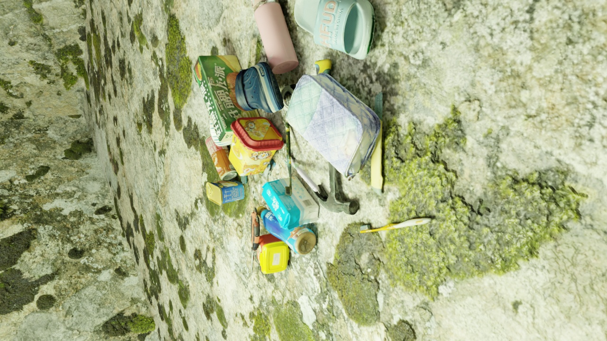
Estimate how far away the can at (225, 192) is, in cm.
133.4
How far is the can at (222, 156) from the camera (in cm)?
134.7
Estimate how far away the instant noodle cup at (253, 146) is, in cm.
110.7
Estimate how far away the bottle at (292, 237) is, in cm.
111.3
